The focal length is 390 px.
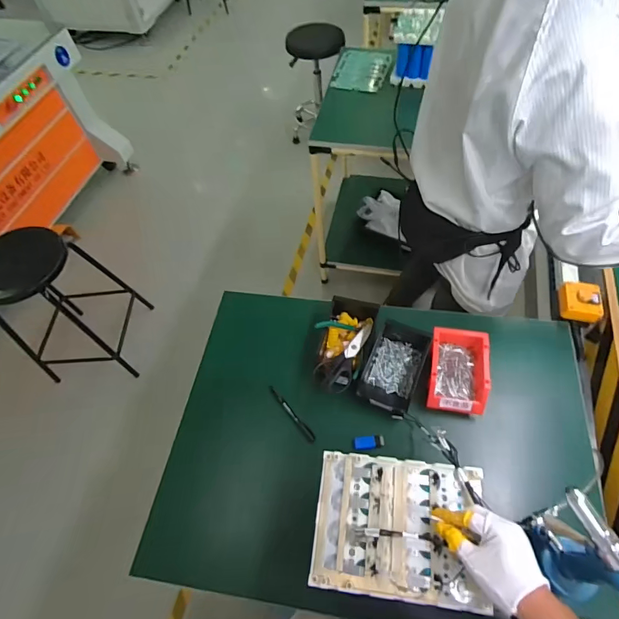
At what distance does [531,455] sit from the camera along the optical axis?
78.5 cm

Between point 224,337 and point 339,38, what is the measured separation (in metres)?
2.248

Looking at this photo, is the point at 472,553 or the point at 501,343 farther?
the point at 501,343

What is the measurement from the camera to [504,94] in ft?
2.013

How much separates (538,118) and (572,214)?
0.551 ft

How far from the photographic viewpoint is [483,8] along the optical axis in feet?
2.178

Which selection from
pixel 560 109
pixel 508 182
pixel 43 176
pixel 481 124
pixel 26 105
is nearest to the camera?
pixel 560 109

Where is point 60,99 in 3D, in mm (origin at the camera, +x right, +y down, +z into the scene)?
(-1239, -1047, 2031)

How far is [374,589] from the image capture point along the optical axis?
1.699 ft

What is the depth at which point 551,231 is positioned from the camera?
706 millimetres

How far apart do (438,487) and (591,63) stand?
655 millimetres

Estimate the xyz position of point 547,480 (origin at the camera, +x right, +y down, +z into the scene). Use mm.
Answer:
(475, 340, 754)

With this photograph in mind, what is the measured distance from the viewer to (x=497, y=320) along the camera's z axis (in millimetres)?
891

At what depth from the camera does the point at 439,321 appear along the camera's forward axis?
0.877m

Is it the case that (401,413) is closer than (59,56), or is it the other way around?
(401,413)

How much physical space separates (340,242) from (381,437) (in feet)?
4.232

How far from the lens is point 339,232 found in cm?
191.4

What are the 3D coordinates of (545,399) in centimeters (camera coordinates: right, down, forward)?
(50.6, 19.4, 81.5)

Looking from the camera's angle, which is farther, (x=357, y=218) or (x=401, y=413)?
(x=357, y=218)

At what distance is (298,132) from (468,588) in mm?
2664

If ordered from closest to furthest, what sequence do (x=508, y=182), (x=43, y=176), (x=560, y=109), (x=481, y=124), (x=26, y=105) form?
(x=560, y=109) < (x=481, y=124) < (x=508, y=182) < (x=26, y=105) < (x=43, y=176)

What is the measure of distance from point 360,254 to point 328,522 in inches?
60.76

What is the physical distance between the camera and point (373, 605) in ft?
2.416
